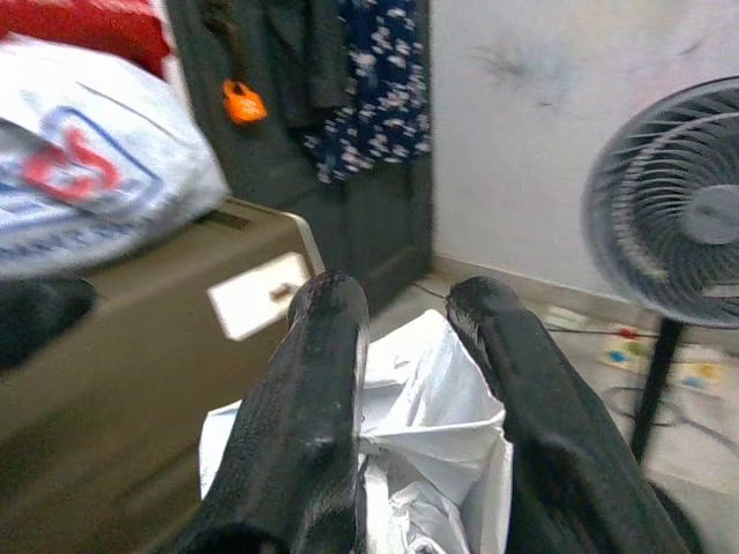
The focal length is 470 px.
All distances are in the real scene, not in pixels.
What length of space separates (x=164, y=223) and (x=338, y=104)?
1.876 ft

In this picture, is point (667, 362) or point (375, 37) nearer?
point (667, 362)

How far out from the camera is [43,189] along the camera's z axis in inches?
15.75

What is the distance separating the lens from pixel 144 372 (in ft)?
1.211

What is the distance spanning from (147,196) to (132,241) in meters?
0.046

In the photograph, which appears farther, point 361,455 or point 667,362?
point 667,362

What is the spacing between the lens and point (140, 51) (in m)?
0.540

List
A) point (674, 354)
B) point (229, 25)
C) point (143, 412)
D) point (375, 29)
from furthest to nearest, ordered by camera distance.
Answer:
point (375, 29)
point (229, 25)
point (674, 354)
point (143, 412)

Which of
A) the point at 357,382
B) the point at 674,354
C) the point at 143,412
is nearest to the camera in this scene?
the point at 357,382

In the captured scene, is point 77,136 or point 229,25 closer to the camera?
point 77,136

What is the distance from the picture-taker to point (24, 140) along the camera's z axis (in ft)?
1.283

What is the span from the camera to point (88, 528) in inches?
13.61

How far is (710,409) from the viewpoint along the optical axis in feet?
3.452

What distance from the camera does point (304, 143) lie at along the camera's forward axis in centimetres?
107.3

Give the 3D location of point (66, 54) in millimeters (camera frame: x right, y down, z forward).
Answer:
(-298, -215, 464)

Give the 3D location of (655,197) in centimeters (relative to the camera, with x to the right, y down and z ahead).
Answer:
(31.7, -8.2, 51.6)

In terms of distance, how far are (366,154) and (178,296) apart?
2.810 ft

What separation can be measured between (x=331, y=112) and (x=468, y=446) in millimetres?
1055

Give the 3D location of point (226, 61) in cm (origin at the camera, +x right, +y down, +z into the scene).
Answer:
(-26.9, -40.2, 89.3)

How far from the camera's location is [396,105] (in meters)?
1.180

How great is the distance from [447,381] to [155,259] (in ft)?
1.423

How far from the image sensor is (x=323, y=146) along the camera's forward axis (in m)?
1.074

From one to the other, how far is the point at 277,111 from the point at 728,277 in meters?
0.842
